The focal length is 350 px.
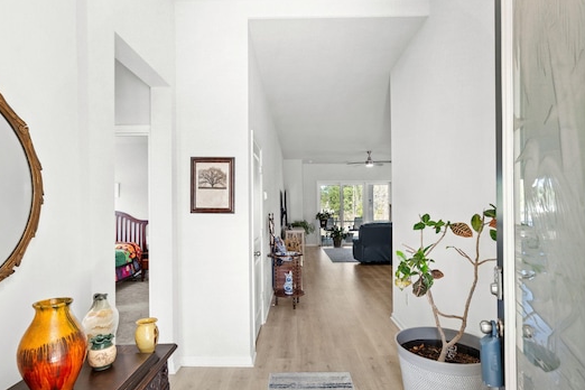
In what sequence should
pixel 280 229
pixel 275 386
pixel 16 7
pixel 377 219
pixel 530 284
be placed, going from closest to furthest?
pixel 530 284, pixel 16 7, pixel 275 386, pixel 280 229, pixel 377 219

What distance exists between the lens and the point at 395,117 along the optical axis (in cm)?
380

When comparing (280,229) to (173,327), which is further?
(280,229)

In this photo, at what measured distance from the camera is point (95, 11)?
66.7 inches

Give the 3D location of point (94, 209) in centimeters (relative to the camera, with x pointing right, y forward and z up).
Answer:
(-91, 160, -7)

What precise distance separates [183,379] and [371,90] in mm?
3902

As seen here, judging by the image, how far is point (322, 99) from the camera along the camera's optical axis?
4969mm

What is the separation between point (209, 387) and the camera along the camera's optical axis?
2.43 metres

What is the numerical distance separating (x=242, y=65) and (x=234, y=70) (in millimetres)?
75

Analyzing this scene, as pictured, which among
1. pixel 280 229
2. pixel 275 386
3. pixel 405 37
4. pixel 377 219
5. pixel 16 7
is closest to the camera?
pixel 16 7

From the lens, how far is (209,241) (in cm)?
282

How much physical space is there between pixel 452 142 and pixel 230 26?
1948 mm

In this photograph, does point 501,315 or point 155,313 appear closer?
point 501,315

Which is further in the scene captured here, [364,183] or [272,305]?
[364,183]

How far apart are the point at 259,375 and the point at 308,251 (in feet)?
24.0

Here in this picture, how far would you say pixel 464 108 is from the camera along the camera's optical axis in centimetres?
222

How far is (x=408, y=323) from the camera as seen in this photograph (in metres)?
3.26

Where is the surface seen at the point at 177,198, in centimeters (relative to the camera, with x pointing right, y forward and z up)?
(-92, 278, -4)

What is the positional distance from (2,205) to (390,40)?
319 centimetres

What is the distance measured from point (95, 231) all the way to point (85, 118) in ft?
1.68

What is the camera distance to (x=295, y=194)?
10.6 meters

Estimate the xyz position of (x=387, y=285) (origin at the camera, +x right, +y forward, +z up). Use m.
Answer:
(1.51, 5.51, -1.45)

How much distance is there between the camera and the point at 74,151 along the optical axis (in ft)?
5.04
